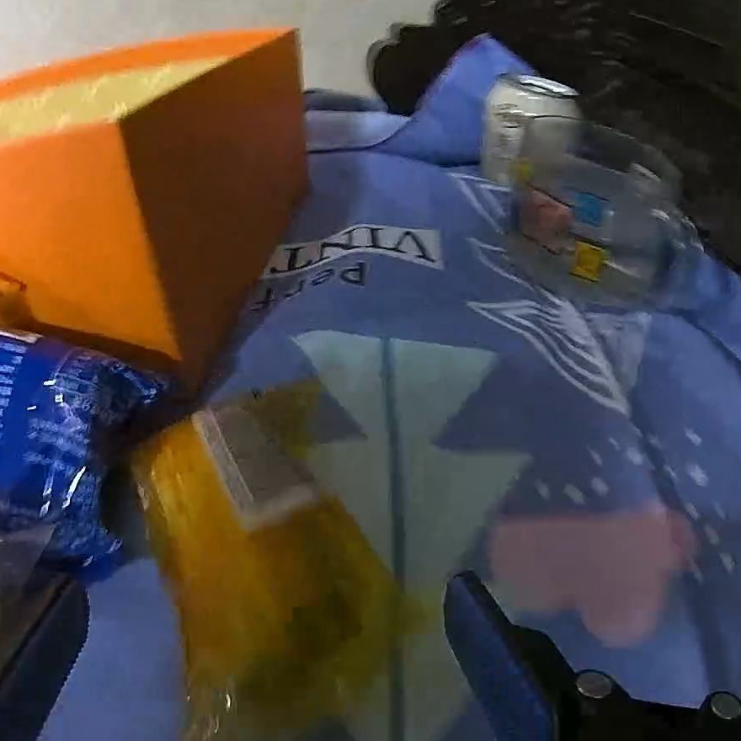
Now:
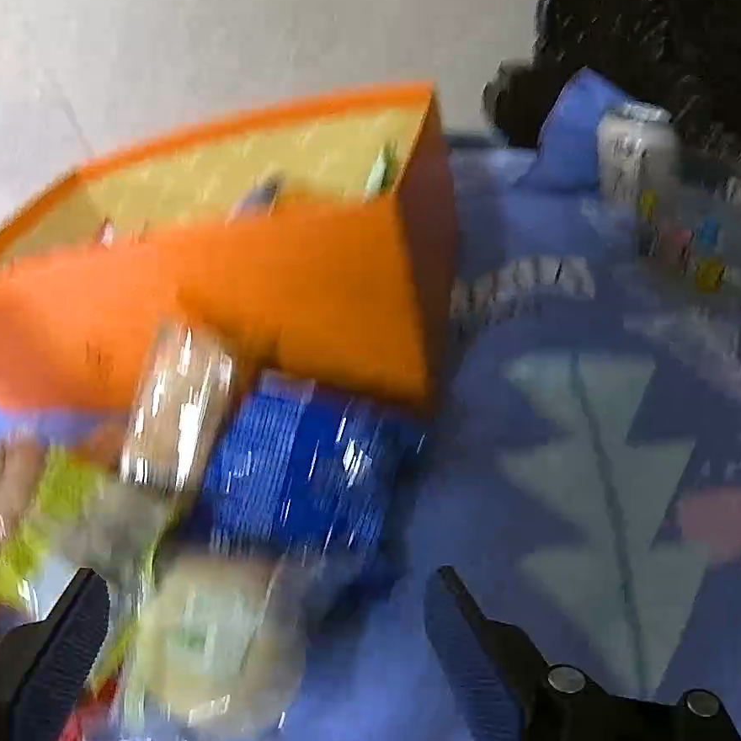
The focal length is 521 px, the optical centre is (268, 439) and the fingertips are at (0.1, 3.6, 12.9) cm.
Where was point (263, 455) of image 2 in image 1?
out of view
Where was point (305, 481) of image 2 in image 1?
[17, 437]
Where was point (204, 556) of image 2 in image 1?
out of view
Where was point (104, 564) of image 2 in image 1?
out of view
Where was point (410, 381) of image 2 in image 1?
[163, 338]
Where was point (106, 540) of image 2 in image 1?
out of view
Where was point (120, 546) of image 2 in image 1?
out of view
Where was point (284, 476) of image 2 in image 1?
out of view
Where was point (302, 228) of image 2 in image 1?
[38, 156]
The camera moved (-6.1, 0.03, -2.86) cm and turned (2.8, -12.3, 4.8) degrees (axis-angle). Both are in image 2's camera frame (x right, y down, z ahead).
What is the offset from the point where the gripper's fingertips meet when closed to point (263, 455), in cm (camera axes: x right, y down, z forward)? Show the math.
Match in image 1: out of view, so can't triangulate
Estimated depth ≈ 20.3 cm
Right of the camera = (x − centre x) × depth / focal length = (263 − 268) × 20.3 / 521 = -0.2 cm
Down from the camera = (y − centre y) × depth / focal length = (455 − 439) × 20.3 / 521 = 0.6 cm
From the fingertips = (right, down, depth) − fingertips = (-0.2, 0.6, 20.3) − (0.1, 3.6, 12.9) = (-0.3, -3.0, 7.4) cm
Is that point where the fingertips would close? no
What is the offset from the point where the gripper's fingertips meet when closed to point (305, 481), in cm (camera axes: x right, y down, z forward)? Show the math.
Match in image 1: (17, 437)
Lens distortion: too large to triangulate
Estimated depth ≈ 19.3 cm
Right of the camera = (x − centre x) × depth / focal length = (305 − 268) × 19.3 / 521 = 1.4 cm
Down from the camera = (y − centre y) × depth / focal length = (481 − 439) × 19.3 / 521 = 1.6 cm
From the fingertips = (right, down, depth) − fingertips = (1.4, 1.6, 19.3) − (0.1, 3.6, 12.9) = (1.3, -2.0, 6.4) cm
Is that point where the fingertips would close? no
